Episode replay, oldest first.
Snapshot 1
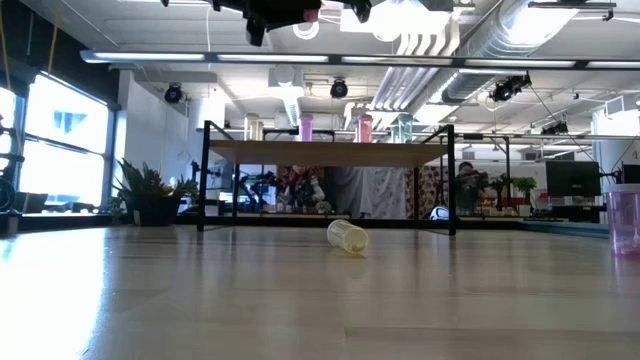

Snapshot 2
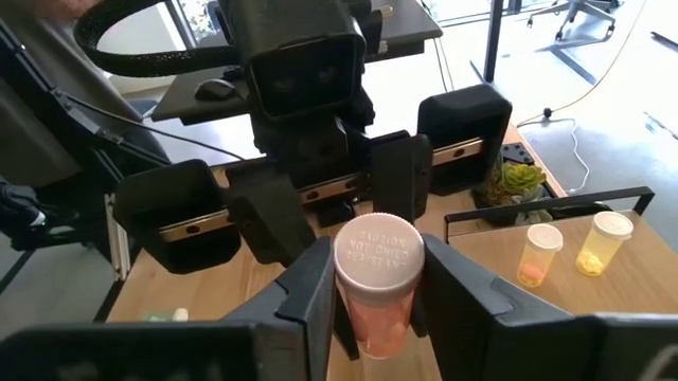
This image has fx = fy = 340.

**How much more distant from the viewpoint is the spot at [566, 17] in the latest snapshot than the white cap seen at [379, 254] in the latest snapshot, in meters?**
2.833

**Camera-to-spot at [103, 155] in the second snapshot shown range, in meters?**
0.545

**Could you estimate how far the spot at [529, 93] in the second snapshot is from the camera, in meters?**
2.363

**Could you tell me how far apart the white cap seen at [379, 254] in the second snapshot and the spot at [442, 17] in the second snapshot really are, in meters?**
3.776

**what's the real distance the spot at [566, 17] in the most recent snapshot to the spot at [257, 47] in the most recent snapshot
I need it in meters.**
3.699

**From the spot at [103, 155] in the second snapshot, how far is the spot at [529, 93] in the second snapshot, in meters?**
2.540

